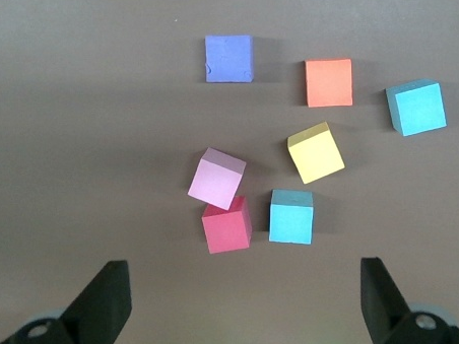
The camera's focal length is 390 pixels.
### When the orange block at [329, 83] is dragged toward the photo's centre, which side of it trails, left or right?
Right

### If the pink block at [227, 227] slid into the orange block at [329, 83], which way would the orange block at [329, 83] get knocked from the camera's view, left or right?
Right

